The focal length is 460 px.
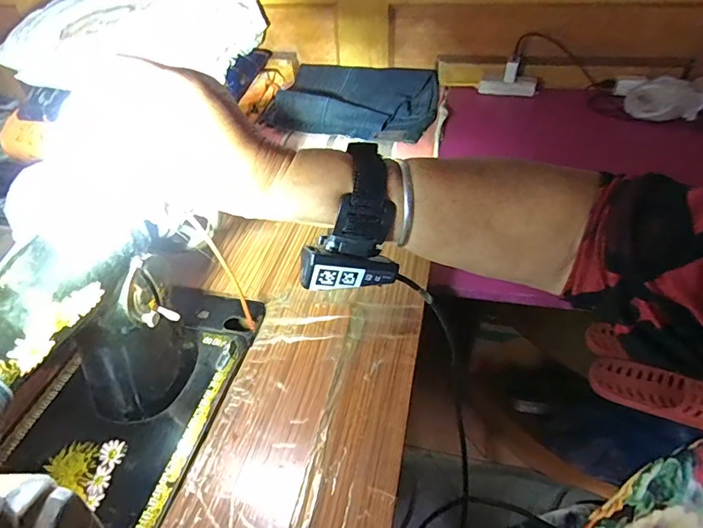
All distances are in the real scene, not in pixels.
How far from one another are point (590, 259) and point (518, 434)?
2.916ft

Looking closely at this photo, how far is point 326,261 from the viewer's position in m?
0.327

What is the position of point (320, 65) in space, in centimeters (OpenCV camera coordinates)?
(-7.4, -46.6, 108.3)

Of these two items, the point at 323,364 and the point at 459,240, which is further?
the point at 323,364

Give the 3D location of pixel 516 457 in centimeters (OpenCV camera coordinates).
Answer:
(39.2, 45.8, 109.3)

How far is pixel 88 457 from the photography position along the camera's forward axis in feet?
1.294

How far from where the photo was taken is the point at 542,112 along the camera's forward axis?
3.119 feet

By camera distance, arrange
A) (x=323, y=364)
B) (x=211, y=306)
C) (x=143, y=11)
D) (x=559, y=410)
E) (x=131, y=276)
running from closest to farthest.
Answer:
(x=131, y=276)
(x=323, y=364)
(x=211, y=306)
(x=143, y=11)
(x=559, y=410)

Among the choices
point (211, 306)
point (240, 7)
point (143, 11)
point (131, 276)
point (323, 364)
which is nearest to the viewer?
point (131, 276)

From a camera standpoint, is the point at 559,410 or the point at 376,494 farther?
the point at 559,410

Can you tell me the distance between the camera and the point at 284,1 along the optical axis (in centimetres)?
99.8

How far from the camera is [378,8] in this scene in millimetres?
969

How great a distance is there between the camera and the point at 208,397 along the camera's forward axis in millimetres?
434

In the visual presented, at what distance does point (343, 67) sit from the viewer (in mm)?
1066

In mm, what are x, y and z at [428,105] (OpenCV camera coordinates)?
(156, -321, 934)

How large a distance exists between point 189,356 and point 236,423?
0.094m

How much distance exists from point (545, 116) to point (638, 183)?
2.393 ft

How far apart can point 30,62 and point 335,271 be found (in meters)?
0.923

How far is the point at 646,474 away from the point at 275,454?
0.887 feet

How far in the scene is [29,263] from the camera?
1.004 feet

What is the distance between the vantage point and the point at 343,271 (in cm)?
33.4

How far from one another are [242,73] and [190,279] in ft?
1.934
